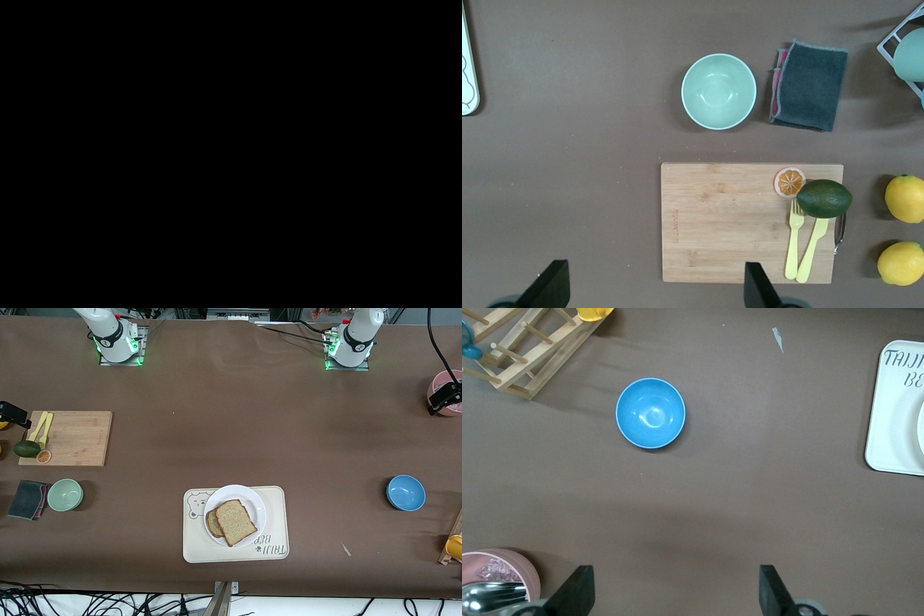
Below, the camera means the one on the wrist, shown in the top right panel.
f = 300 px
How far to the side of the end effector does the avocado near x=823, y=198 lie? Report lengths in inches. A rough figure will do.
Answer:
Right: 10in
how much do we shift the wrist sideways to center the fingers on the mint bowl near x=717, y=90
Report lengths in inches. A rough figure will do.
Answer:
Right: 3in
Would the hand remain short of the mint bowl near x=717, y=90 following a 10in forward move along its axis? Write 1 for yes and 0 for no.
Answer:
1
Can you tell how far the avocado near x=823, y=198 is from the camera? Report lengths in inches. A rough figure will do.
Answer:
19in
vertical offset of the mint bowl near x=717, y=90 from the tool axis in the tool frame? Report lengths in inches. A rough figure will do.
Answer:
Up: 5in
